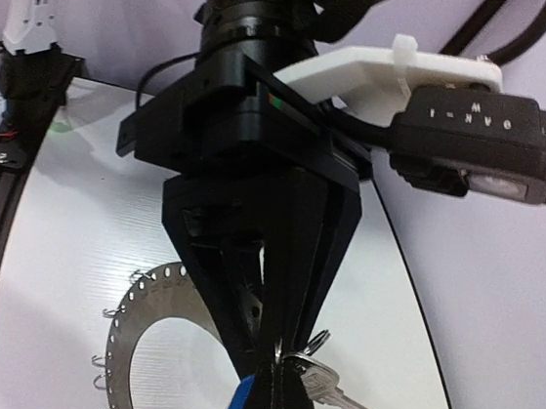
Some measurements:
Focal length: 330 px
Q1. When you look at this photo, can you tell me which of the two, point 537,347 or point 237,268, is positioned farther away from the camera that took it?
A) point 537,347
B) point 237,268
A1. A

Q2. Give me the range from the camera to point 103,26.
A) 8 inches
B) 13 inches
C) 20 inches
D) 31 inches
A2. C

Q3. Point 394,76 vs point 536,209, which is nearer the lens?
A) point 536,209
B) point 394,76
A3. B

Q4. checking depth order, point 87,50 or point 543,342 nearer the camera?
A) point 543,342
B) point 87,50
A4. A

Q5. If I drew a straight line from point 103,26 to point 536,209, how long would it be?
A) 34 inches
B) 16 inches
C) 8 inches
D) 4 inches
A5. A

